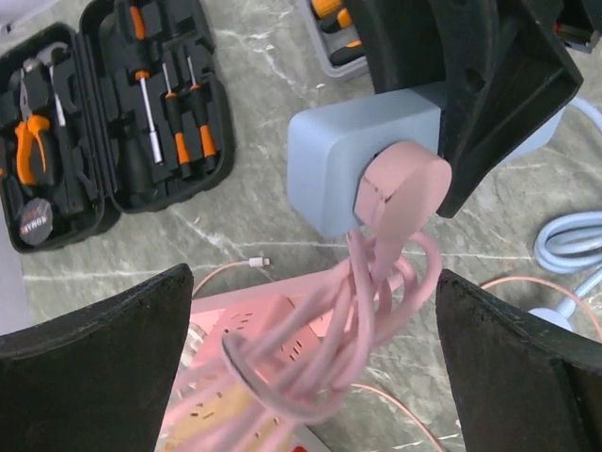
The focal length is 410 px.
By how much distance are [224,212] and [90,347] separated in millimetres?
341

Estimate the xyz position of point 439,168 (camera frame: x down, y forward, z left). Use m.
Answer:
(-0.020, 0.138, -0.048)

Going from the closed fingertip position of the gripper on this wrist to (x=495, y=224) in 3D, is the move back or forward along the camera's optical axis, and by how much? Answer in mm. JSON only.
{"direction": "forward", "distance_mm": 180}

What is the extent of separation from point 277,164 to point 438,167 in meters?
0.28

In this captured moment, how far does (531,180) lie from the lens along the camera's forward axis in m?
0.32

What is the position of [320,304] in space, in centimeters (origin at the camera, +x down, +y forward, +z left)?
(3.3, 17.2, -0.8)

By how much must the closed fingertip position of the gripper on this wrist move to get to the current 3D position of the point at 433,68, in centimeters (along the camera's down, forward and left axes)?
(-8.8, 2.7, -5.4)

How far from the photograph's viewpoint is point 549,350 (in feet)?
0.24

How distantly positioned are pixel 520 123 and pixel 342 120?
84 millimetres

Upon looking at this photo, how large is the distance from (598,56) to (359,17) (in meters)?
0.27

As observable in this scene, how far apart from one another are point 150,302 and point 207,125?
324 mm

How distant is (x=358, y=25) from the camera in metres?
0.16

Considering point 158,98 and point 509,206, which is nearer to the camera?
point 509,206

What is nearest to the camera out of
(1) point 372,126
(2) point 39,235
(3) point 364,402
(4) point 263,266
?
(1) point 372,126

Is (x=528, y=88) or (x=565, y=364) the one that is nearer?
(x=565, y=364)

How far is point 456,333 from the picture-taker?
4.73 inches

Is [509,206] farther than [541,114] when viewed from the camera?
Yes

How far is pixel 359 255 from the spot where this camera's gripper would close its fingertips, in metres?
0.02

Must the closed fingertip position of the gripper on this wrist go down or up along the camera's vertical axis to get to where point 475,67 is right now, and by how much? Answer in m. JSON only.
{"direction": "up", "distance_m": 0.069}

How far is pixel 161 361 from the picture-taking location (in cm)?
12.3

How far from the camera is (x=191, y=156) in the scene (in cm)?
41.5

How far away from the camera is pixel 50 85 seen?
0.50m

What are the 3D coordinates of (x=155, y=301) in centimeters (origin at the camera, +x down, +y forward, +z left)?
(2.2, 11.9, 4.1)

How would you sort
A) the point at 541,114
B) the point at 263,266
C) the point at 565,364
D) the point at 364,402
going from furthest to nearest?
1. the point at 263,266
2. the point at 364,402
3. the point at 541,114
4. the point at 565,364

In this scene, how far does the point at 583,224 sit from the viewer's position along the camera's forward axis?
0.30 meters

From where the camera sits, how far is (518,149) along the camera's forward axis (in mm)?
190

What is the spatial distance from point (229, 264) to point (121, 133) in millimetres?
197
